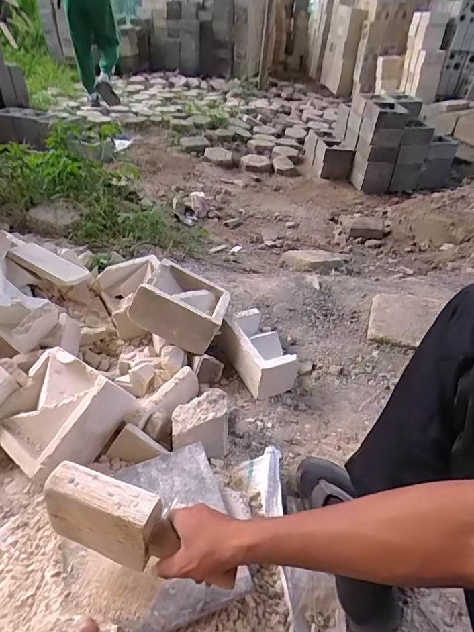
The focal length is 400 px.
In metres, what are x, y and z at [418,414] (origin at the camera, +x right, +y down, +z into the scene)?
(0.214, 0.117, 0.472)

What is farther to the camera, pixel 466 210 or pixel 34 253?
pixel 466 210

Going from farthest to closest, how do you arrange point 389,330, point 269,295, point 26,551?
point 269,295
point 389,330
point 26,551

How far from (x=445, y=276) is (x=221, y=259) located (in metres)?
0.87

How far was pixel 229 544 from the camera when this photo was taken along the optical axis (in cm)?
43.4

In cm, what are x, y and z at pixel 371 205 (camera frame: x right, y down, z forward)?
(84.5, -69.4, 251.4)

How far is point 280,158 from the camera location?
9.073 ft

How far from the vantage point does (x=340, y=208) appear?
2.45 meters

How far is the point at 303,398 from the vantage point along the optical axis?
0.92 metres

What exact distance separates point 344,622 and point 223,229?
1.77 m

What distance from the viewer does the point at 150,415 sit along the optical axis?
0.77 m

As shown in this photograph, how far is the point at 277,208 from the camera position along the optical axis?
2312mm

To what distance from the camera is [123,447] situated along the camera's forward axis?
2.462 feet

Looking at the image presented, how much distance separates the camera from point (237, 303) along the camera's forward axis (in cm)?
116.8

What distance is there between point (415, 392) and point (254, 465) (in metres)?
0.38

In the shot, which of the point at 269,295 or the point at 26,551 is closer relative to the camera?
the point at 26,551

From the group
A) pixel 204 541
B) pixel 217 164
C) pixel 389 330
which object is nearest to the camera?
pixel 204 541

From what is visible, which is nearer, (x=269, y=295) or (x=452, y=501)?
(x=452, y=501)

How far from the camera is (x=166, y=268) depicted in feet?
3.30

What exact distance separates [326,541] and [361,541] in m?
0.04

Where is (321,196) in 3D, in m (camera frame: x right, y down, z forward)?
(0.532, -0.757, 2.530)

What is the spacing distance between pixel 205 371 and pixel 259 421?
0.17 meters

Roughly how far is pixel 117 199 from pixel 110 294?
93.4 cm
